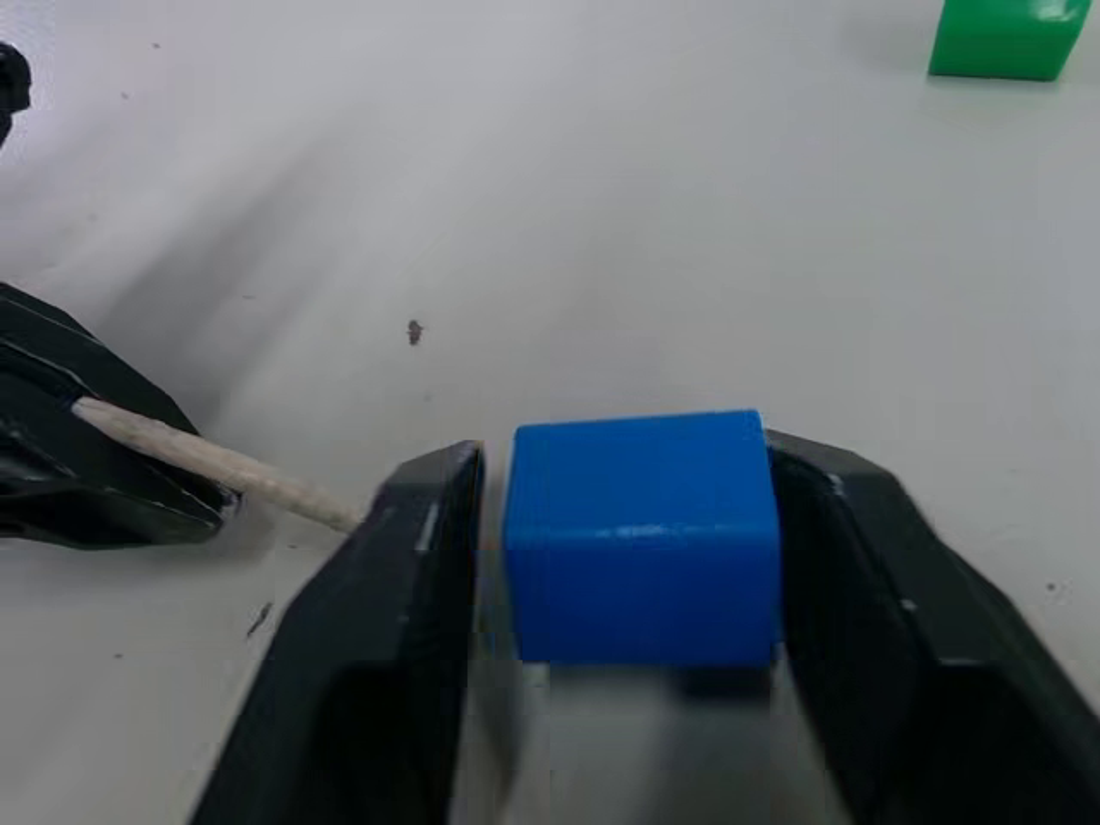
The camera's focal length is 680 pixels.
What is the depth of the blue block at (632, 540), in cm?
7.7
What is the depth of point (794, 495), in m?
0.08
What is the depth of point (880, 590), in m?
0.06
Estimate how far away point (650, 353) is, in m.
0.12
